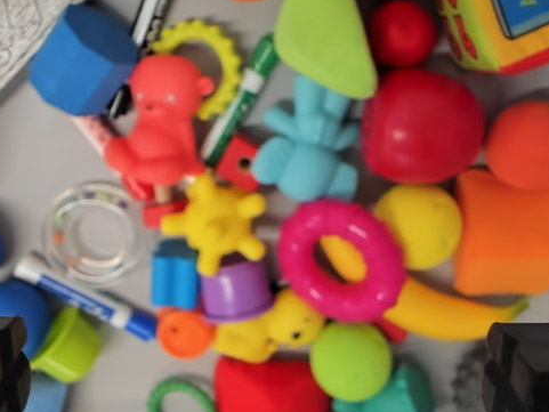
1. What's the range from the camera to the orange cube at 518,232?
410 mm
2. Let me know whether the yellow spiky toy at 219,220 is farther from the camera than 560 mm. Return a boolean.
false
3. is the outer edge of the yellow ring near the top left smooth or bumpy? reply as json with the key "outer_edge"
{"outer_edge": "bumpy"}
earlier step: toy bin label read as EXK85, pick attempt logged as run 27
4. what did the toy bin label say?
the toy bin label said EXK85.
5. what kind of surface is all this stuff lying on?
it's all lying on a plain, light gray surface.
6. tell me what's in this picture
a blurry view of lots of colorful toys, play fruit, balls, rings and a few markers scattered about, with dark gripper parts at the lower corners.
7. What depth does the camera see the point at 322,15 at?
323 mm
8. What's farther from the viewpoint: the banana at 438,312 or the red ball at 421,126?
the banana
